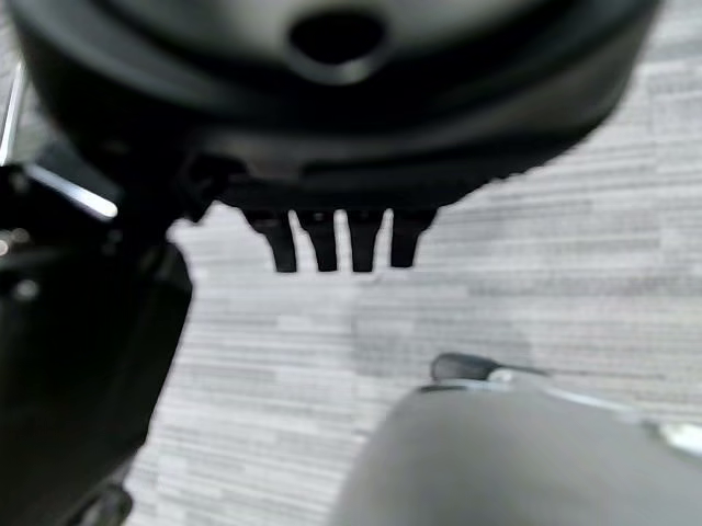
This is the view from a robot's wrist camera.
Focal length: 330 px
Measured from the camera, the farther of pixel <199, 455> and pixel <110, 362> is pixel <199, 455>.
The camera depth at pixel <285, 302> is 66 centimeters.
The actual distance between pixel <415, 285> and pixel <410, 204> is close to 51 centimeters.
